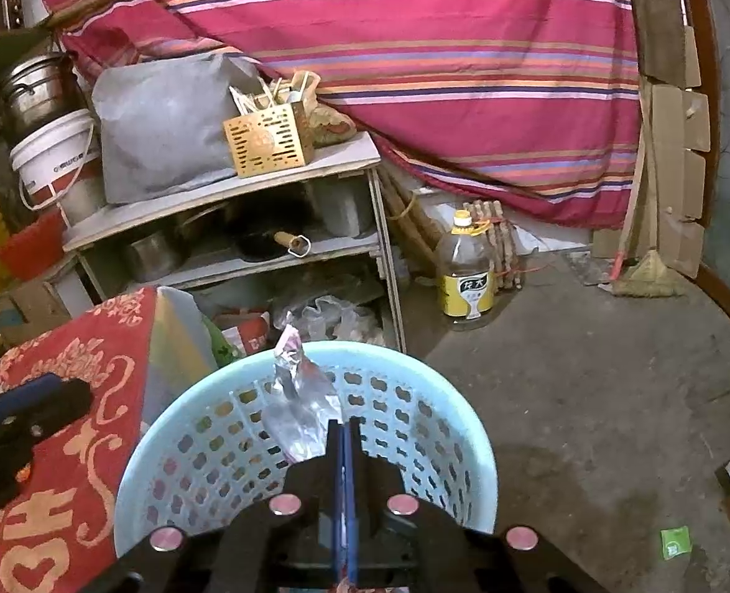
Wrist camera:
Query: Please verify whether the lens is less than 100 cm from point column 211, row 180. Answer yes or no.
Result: Yes
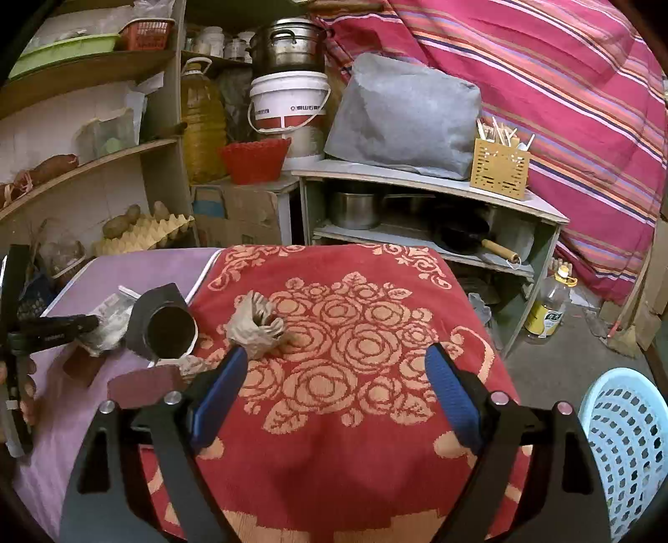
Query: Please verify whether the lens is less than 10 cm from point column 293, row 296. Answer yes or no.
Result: No
